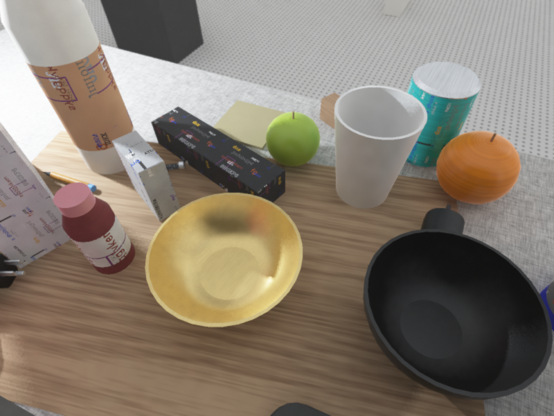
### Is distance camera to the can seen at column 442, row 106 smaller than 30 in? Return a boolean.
True

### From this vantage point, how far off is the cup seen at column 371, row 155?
Approx. 13.6 in

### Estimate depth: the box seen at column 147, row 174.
Approx. 14.3 in

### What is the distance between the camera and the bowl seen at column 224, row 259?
Approx. 14.8 in

